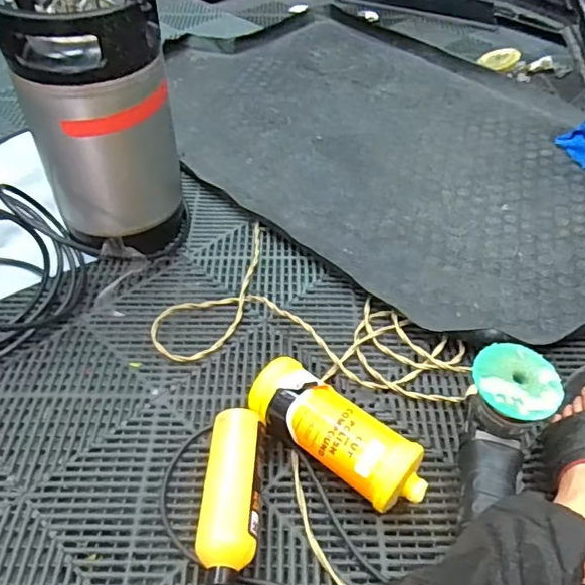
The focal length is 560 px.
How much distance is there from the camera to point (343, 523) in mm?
640

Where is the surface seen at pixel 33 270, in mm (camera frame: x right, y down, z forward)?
(-432, -36, 938)

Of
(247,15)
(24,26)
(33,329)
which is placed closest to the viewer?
(24,26)

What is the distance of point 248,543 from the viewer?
1.924 feet

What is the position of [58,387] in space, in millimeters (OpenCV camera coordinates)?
(-326, 132, 779)

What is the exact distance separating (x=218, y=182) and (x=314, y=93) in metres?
0.416

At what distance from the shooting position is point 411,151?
1.182 metres

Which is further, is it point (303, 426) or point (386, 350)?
point (386, 350)

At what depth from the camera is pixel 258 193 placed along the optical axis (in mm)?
1062

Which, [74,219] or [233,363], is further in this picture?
[74,219]

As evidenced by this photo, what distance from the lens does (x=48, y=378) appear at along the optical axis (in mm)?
790

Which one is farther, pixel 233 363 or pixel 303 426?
pixel 233 363

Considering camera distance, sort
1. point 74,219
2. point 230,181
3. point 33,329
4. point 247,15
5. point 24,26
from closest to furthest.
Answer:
point 24,26, point 33,329, point 74,219, point 230,181, point 247,15

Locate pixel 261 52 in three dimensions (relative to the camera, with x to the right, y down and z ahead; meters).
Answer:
(-0.080, -0.629, 1.491)

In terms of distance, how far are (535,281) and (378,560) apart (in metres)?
0.528

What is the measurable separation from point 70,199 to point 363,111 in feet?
2.293

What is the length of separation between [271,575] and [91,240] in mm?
633

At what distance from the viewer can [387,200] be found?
1068 millimetres

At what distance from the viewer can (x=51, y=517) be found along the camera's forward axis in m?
0.646

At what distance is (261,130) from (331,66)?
1.103ft

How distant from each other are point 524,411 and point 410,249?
0.426 meters

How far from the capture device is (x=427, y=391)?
77.2 cm

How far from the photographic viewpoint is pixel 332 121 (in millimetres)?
1271
